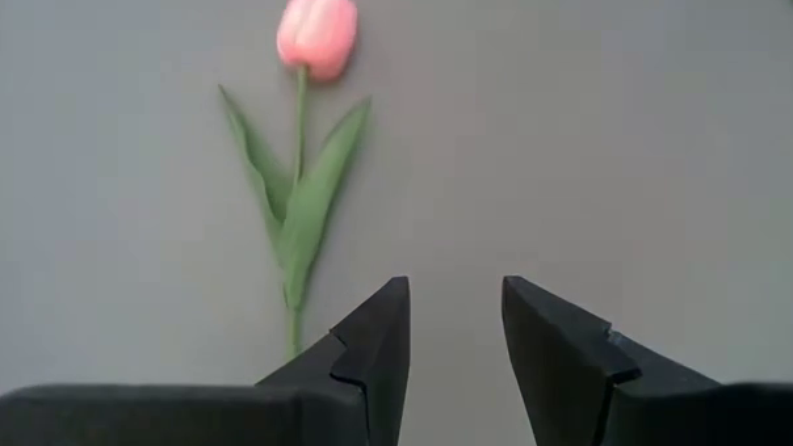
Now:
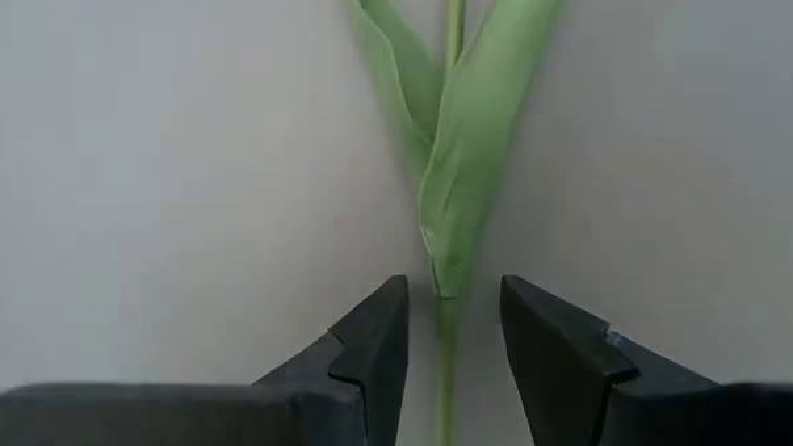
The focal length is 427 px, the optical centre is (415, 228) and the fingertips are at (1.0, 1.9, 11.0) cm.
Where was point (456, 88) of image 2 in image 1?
[296, 200]
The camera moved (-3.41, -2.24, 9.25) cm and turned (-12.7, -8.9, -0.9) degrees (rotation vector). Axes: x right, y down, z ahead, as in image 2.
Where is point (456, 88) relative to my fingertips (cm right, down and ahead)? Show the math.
In image 1: (296, 200)
Lens distortion: small
Without the rotation = (296, 200) rotated by (12.7, 8.9, 0.9) degrees = (363, 103)
Shift in x = 363 − 456 = -93 px
Pixels from centre = 363 − 415 = -52 px
Depth = (focal length × move right − pixels from centre × move ahead) / shift = (427 × (-3.41) − (-52) × 9.25) / (-93) = (-1456.07 − (-481)) / (-93) = -975.07 / (-93) = 10.5 cm
Right of the camera = (x − centre x) × depth / focal length = (456 − 415) × 10.5 / 427 = 1.0 cm
Down from the camera = (y − centre y) × depth / focal length = (88 − 228) × 10.5 / 427 = -3.4 cm
Offset = (right, down, depth) − fingertips = (1.0, -3.4, 10.5) − (1.0, 1.9, 11.0) = (0.0, -5.3, -0.5) cm
Would closing now pinch that exact spot? no
